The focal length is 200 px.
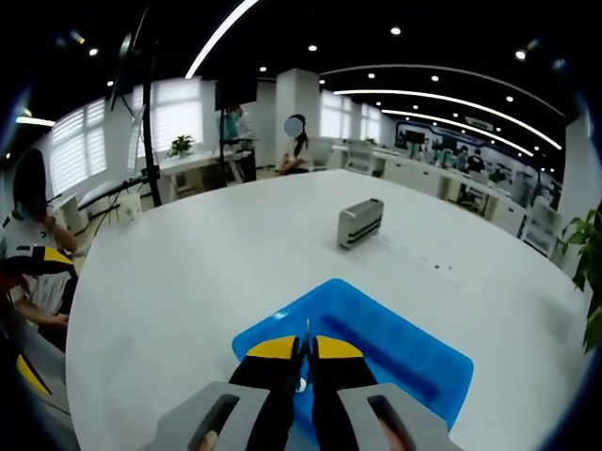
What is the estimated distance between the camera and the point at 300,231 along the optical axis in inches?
15.36

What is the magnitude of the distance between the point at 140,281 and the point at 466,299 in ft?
1.683

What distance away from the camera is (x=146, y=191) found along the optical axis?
3035 millimetres

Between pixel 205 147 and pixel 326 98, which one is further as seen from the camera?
pixel 326 98

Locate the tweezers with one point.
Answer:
(306, 337)

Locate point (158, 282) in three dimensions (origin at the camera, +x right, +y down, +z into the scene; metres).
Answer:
(-0.220, 0.064, 0.240)

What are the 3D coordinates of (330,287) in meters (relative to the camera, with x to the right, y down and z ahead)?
(0.026, 0.047, 0.188)

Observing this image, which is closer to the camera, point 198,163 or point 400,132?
point 198,163

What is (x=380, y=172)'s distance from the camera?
2.695 meters

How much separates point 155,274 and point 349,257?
32.0cm

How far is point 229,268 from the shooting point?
0.929 ft

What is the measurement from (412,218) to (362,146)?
2.541m

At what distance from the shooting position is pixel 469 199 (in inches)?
128.21

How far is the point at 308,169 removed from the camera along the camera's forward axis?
2.211 metres

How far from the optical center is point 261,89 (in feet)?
12.484

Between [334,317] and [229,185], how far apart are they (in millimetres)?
2308

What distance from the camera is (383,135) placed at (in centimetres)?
552.7
